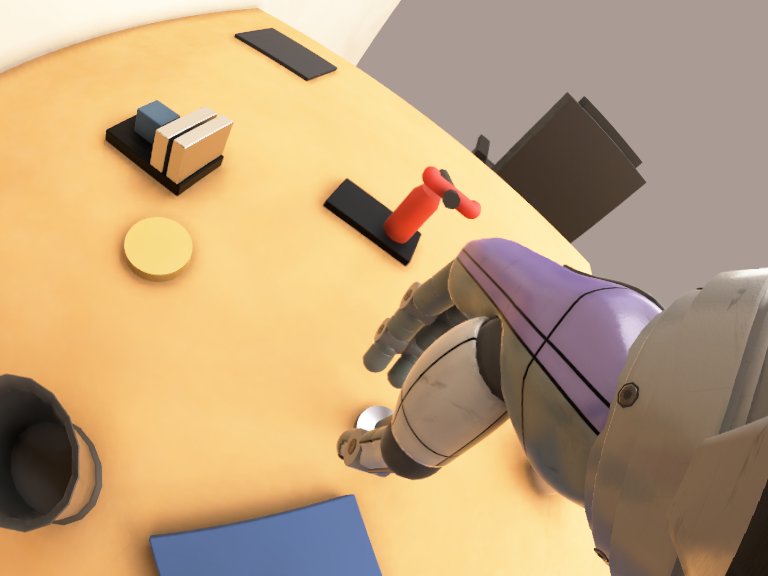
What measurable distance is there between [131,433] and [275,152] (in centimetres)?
43.3

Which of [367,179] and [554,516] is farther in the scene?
[367,179]

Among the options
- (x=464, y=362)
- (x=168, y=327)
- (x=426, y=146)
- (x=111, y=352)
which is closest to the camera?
(x=464, y=362)

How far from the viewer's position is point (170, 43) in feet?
1.76

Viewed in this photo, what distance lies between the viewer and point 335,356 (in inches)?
15.65

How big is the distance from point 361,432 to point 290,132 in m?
0.56

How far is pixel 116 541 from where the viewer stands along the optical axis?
18.6cm

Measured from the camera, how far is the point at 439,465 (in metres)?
0.10

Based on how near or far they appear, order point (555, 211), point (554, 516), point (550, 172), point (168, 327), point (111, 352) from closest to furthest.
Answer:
point (111, 352)
point (168, 327)
point (554, 516)
point (550, 172)
point (555, 211)

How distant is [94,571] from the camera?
0.527ft

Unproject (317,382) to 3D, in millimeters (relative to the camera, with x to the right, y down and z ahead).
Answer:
(-68, 96, 368)

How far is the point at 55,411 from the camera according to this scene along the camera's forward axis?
0.16m

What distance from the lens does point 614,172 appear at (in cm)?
122.4

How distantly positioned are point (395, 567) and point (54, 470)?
1.039 feet

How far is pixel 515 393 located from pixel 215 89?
66.4 cm

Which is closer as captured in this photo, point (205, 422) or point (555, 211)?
point (205, 422)

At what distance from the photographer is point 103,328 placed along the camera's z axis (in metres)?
0.27

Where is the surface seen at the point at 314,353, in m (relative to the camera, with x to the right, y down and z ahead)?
(-0.073, 0.069, 0.385)

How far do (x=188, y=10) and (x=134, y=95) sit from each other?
1.328ft

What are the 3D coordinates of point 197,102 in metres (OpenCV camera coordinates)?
(-0.295, -0.294, 0.490)

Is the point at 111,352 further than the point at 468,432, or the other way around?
the point at 111,352

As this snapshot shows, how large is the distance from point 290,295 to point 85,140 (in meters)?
0.34

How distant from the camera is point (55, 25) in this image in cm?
32.9
